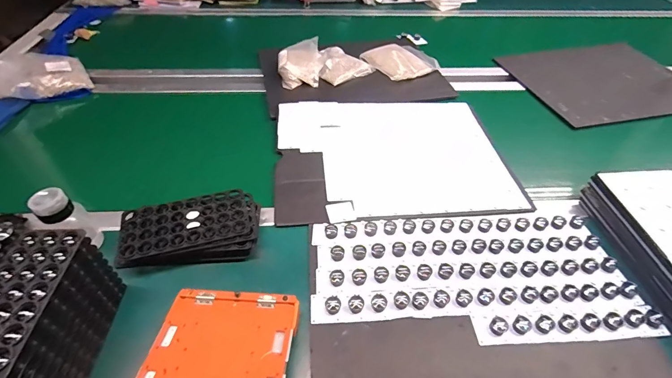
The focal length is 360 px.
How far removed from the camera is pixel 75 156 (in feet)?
2.94

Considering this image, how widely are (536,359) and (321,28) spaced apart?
4.206ft

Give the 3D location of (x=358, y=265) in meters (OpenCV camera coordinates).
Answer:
(0.035, 0.121, 0.567)

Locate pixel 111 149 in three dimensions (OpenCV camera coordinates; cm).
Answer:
(-56.8, -10.0, 90.3)

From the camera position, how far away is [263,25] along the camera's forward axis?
134.0cm

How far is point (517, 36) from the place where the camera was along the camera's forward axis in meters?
1.45

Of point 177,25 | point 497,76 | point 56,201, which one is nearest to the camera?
point 56,201

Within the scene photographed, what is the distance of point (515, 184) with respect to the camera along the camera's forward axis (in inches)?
27.92

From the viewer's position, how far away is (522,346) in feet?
1.60

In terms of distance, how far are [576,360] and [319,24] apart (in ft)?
4.28

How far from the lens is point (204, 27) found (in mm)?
1288

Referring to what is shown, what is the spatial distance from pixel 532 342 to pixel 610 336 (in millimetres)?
113

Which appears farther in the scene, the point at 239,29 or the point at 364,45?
the point at 239,29

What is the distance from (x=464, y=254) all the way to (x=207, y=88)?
748mm

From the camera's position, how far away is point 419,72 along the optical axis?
3.159 ft

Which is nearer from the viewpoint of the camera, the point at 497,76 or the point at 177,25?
the point at 497,76

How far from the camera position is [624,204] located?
23.22 inches

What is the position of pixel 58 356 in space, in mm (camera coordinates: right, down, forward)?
(-310, 187, 398)

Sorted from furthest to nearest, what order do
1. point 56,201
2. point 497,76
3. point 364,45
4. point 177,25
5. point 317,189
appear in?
point 177,25 → point 364,45 → point 497,76 → point 317,189 → point 56,201

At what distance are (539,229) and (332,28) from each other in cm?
109.2

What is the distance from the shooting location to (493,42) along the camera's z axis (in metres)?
1.45

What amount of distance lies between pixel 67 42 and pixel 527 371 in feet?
4.62
